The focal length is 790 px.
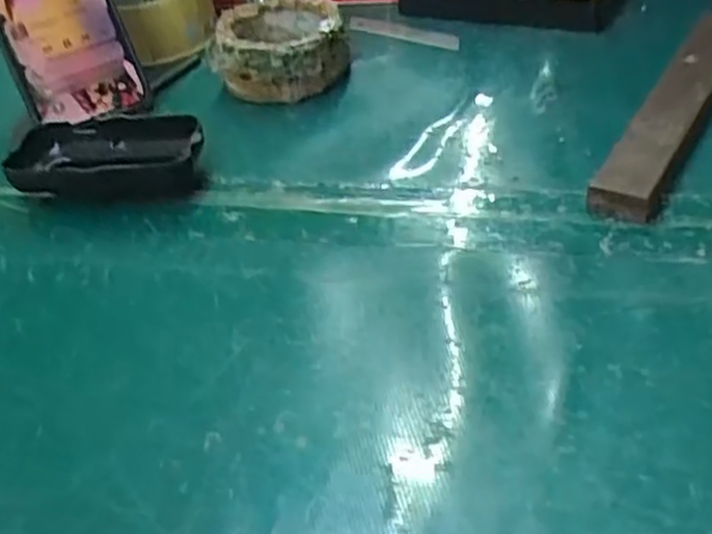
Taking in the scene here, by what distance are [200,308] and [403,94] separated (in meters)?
0.21

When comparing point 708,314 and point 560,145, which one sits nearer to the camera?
point 708,314

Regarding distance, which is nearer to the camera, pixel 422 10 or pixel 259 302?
pixel 259 302

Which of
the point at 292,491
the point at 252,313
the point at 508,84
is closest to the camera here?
the point at 292,491

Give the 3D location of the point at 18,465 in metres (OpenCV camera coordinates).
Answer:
(-0.133, 0.078, 0.316)

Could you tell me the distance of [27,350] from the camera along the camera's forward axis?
14.47 inches

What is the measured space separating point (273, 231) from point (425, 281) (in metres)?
0.09

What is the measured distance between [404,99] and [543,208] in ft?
0.47

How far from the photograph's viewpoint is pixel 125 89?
19.71 inches

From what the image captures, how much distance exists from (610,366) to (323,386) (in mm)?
117

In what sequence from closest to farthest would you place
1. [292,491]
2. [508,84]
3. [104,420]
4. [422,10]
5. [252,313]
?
[292,491], [104,420], [252,313], [508,84], [422,10]

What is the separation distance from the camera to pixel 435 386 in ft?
1.05

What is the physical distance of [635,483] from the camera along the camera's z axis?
0.28m

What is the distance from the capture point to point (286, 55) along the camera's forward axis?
0.48m

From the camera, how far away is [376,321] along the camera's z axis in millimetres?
352

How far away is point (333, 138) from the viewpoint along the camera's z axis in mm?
471

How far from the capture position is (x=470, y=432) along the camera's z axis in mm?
300

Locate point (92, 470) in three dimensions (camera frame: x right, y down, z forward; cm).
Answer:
(-10.3, 7.9, 31.2)

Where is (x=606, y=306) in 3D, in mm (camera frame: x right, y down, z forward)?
(108, 17, 342)

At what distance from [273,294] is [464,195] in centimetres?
11.5

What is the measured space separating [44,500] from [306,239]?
170mm

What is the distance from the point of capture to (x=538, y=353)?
0.33 m

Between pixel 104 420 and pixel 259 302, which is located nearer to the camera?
pixel 104 420
